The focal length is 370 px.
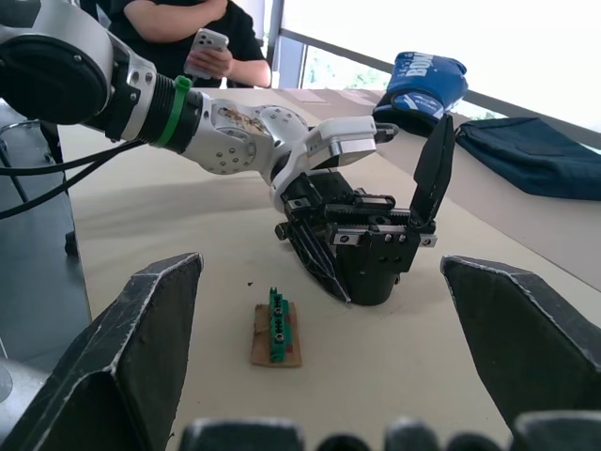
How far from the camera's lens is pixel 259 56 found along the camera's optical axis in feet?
3.78

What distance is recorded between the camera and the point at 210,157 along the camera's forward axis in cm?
32.4

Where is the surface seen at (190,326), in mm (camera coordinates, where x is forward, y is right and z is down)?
(91, -28, 26)

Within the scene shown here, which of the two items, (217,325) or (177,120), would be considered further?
(177,120)

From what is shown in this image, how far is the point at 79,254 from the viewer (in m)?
0.27

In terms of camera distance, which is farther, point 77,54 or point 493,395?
point 77,54

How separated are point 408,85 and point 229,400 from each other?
0.69 m

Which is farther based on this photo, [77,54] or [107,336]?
[77,54]

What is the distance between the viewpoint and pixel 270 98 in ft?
2.43

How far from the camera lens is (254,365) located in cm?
21.1

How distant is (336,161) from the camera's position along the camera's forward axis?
25.8cm

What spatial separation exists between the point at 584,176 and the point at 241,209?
0.46 meters

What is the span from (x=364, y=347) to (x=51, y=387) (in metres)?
0.20

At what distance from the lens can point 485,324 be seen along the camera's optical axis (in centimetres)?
8.5

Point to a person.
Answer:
[187,38]

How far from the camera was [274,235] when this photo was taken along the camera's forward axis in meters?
0.33

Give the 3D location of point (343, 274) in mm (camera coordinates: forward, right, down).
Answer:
(265, 30, 37)

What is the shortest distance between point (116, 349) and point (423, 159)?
0.22 meters
